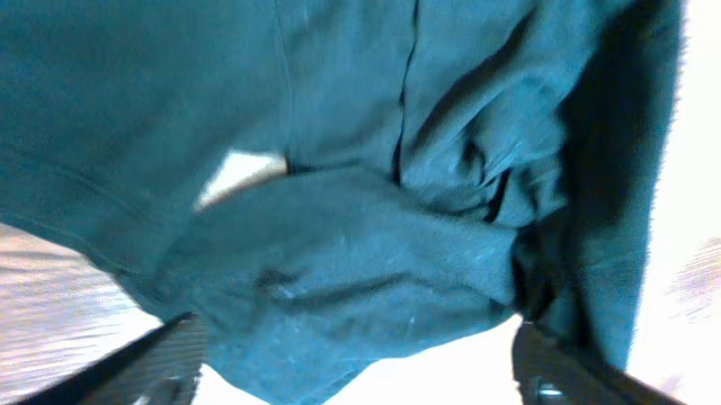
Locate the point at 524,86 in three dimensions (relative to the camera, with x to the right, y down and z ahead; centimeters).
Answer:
(8.8, -6.4, 19.8)

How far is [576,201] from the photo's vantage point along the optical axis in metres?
0.214

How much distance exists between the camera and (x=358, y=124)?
0.190m

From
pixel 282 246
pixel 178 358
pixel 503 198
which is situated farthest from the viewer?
pixel 503 198

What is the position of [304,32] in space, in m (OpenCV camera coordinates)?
(-0.026, -0.078, 0.165)

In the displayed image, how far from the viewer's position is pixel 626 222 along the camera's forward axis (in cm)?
19.4

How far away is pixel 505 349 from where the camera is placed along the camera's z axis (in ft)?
0.989

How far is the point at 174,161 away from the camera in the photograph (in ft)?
0.538

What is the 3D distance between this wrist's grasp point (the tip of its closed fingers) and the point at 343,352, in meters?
0.145

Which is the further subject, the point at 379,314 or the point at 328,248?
the point at 379,314

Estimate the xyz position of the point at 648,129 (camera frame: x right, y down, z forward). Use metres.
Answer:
(0.151, -0.039, 0.191)

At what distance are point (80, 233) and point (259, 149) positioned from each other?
0.086m

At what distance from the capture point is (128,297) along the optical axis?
0.177 m

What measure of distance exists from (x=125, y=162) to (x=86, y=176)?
16 millimetres

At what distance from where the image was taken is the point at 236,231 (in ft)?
0.608

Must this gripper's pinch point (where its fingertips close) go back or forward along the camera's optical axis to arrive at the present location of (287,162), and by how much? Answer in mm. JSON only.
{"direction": "forward", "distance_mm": 88}

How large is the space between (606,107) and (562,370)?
188 millimetres

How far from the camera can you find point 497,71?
7.60 inches

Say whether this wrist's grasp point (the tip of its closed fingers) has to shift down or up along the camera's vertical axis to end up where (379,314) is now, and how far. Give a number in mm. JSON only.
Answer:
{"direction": "down", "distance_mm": 37}

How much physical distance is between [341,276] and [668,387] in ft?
1.608

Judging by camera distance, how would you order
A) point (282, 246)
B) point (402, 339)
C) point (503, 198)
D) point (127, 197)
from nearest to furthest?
point (127, 197), point (282, 246), point (503, 198), point (402, 339)

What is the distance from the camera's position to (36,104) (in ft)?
0.453

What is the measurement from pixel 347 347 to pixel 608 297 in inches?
6.01

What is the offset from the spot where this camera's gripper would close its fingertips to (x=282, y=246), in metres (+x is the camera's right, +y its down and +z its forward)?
(-0.042, -0.010, 0.102)

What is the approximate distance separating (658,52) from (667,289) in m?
0.285

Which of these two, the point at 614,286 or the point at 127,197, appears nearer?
the point at 127,197

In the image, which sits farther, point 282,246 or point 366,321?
point 366,321
